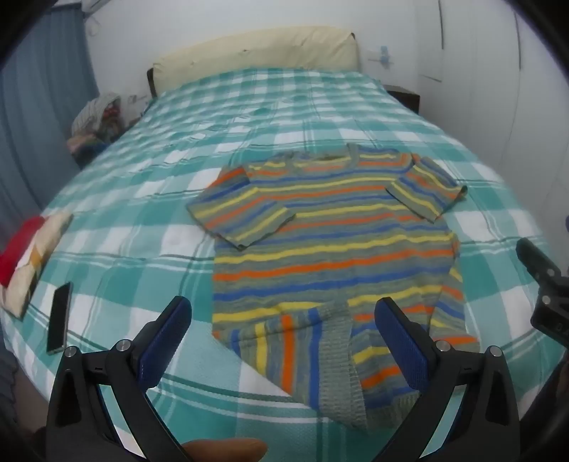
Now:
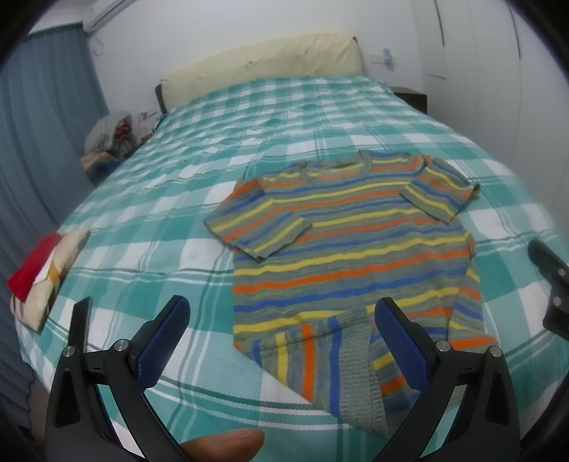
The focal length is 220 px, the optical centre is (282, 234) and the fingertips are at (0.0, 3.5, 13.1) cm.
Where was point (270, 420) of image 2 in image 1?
[249, 412]
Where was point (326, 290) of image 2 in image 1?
[307, 281]
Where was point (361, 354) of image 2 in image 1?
[341, 347]
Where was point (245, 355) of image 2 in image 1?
[224, 344]
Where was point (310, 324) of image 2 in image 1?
[291, 316]
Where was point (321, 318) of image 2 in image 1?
[301, 310]
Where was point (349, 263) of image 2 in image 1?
[332, 256]
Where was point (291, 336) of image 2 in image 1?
[270, 327]
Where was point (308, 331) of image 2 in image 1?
[288, 322]
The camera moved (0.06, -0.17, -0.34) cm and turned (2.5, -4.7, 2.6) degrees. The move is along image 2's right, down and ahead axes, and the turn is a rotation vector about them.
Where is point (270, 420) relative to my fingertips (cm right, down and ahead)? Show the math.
Match in image 1: (249, 412)
Lens distortion: too large to triangulate
Estimated depth ≈ 15.0 cm
Right of the camera ≈ -1.1 cm
Down from the camera ≈ 17.3 cm
Offset = (right, down, depth) − fingertips = (-1.1, 17.3, 15.0) − (0.0, 3.5, 13.1) = (-1.1, 13.8, 1.9) cm
Is that point where the fingertips would close? no
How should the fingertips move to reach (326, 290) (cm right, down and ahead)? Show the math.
Match in image 1: (307, 281)
Lens distortion: small
Without the rotation = (307, 281) rotated by (-2.5, 4.7, -2.6) degrees = (328, 290)
Shift in x = 328 − 326 = 2 px, too small to triangulate
Estimated depth ≈ 24.7 cm
Right of the camera ≈ 5.2 cm
Down from the camera ≈ 6.5 cm
Offset = (right, down, depth) − fingertips = (5.2, 6.5, 24.7) − (0.0, 3.5, 13.1) = (5.2, 3.0, 11.6) cm
Is that point where the fingertips would close? no
